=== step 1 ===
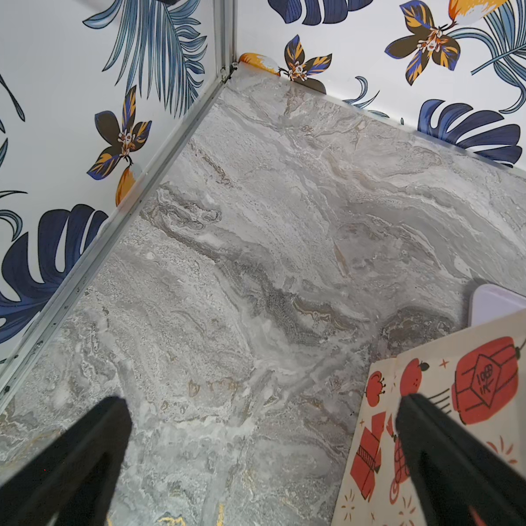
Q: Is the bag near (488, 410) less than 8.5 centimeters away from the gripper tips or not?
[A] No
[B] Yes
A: [A]
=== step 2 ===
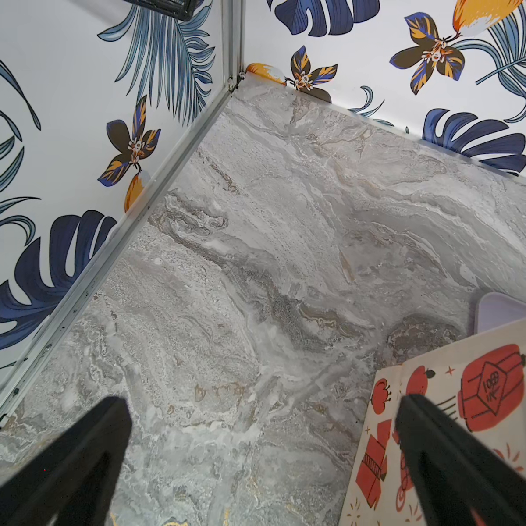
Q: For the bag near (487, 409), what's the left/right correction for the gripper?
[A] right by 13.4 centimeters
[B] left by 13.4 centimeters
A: [A]
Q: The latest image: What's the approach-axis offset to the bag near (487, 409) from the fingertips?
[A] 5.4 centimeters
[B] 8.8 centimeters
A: [A]
